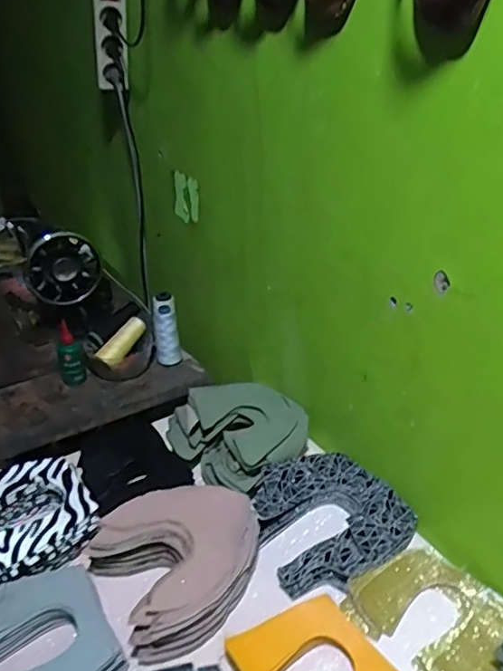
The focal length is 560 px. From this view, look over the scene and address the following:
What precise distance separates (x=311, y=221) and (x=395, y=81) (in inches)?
8.63

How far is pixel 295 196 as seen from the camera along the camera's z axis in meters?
0.737

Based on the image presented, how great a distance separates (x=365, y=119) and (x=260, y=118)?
0.195 meters

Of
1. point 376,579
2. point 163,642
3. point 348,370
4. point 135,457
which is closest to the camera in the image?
point 163,642

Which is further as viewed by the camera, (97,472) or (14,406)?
(14,406)

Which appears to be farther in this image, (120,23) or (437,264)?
(120,23)

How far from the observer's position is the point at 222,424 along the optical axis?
2.640 feet

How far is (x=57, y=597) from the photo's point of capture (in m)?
0.590

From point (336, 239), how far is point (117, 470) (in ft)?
1.435

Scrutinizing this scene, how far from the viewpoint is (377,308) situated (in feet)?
2.151

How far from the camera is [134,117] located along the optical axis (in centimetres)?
101.4

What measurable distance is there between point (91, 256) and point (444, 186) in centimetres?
70.1

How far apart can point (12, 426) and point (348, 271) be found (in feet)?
1.925

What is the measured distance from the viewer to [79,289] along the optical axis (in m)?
1.047

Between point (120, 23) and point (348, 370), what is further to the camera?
point (120, 23)

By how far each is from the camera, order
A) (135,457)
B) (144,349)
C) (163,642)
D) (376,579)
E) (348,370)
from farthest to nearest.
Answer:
(144,349) > (135,457) > (348,370) > (376,579) > (163,642)

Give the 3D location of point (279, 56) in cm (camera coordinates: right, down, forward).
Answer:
(3.4, -33.3, 68.5)

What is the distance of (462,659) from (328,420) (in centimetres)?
34.2

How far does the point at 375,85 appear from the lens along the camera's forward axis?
1.854 ft

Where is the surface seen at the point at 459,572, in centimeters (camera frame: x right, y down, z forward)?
(24.3, 27.7, 63.0)

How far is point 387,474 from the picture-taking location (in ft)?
2.422

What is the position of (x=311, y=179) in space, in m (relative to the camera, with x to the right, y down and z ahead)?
(0.075, -0.193, 0.701)

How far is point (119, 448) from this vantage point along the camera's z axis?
84.7 centimetres
